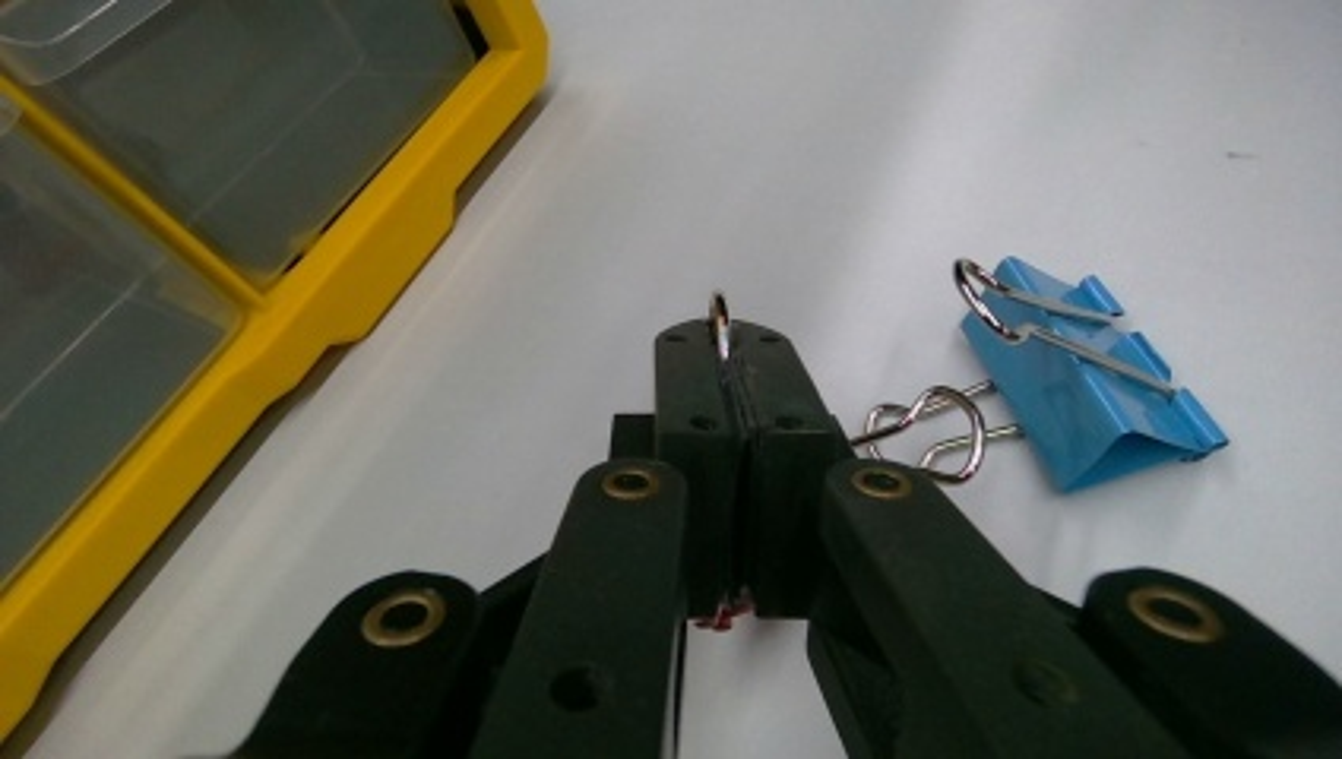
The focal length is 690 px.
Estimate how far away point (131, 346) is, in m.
0.170
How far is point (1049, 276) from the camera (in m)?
0.140
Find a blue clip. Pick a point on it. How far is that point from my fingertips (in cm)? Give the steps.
Where the fingertips would meet: at (729, 425), depth ~ 11.4 cm
Blue clip: at (1112, 422), depth ~ 11.0 cm
Ahead = object depth - fingertip depth = 11.0 - 11.4 = -0.4 cm
Right of the fingertips ~ 6.2 cm
Down from the fingertips ~ -0.1 cm
Total distance = sqrt(ahead**2 + right**2 + down**2) = sqrt((-0.4)**2 + 6.2**2 + (-0.1)**2) = 6.2 cm
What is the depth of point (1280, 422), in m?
0.122
